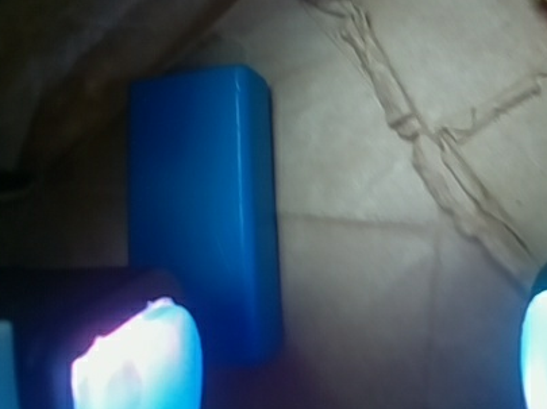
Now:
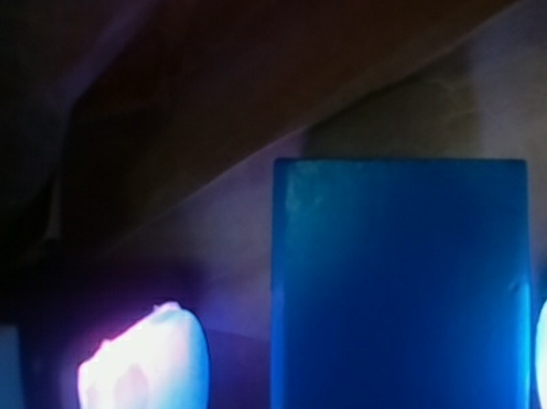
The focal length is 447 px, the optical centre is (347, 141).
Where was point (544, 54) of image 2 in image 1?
[296, 15]
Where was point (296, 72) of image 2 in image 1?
[153, 45]
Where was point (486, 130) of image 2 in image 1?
[264, 63]
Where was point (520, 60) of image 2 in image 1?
[282, 20]
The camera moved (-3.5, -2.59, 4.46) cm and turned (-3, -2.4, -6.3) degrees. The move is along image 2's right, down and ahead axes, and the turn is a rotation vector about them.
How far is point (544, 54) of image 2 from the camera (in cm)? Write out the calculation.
In image 1: (296, 15)
Lens distortion: small
Corrected for the turn = (296, 15) rotated by (3, 2.4, 6.3) degrees = (330, -14)
Disparity in x = 330 - 544 = -214 px
Pixels from centre = 330 - 347 = -17 px
Depth = (focal length × move right - pixels from centre × move ahead) / disparity = (447 × (-3.5) - (-17) × 4.46) / (-214) = (-1564.5 - (-75.82)) / (-214) = -1488.68 / (-214) = 7.0 cm
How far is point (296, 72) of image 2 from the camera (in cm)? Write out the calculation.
In image 1: (153, 45)
Lens distortion: small
Corrected for the turn = (153, 45) rotated by (3, 2.4, 6.3) degrees = (185, 2)
Disparity in x = 185 - 296 = -111 px
Pixels from centre = 185 - 347 = -162 px
Depth = (focal length × move right - pixels from centre × move ahead) / disparity = (447 × (-3.5) - (-162) × 4.46) / (-111) = (-1564.5 - (-722.52)) / (-111) = -841.98 / (-111) = 7.6 cm
